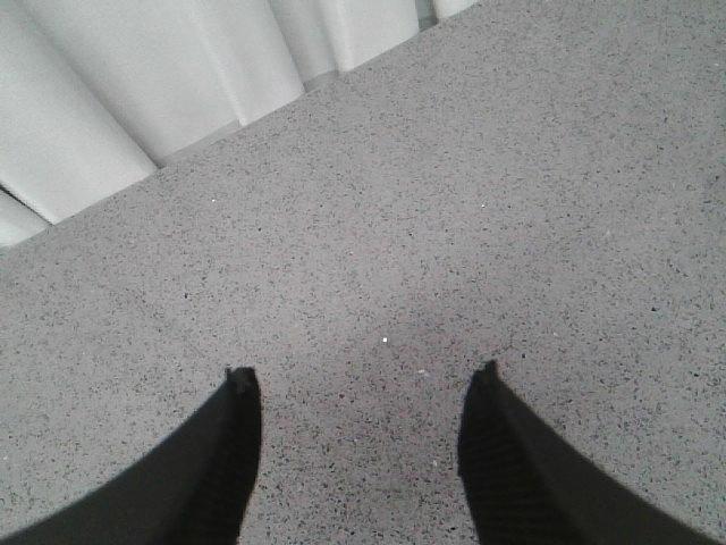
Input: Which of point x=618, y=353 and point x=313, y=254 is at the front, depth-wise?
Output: point x=618, y=353
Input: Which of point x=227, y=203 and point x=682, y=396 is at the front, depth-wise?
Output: point x=682, y=396
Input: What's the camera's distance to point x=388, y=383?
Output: about 408 mm
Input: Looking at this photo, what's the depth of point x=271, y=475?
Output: about 390 mm
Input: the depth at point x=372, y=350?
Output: about 421 mm
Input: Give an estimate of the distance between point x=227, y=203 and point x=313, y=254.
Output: about 98 mm
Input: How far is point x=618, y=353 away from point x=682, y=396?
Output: about 46 mm
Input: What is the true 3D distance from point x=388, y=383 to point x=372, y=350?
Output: about 28 mm
